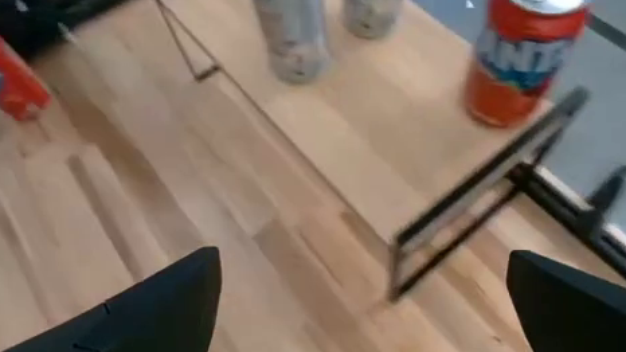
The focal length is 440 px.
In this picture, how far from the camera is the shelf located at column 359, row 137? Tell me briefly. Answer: I'd say 38.0 cm.
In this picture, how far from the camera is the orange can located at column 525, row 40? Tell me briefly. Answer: I'd say 27.5 cm.
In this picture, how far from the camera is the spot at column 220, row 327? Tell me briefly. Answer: I'd say 45.9 cm.
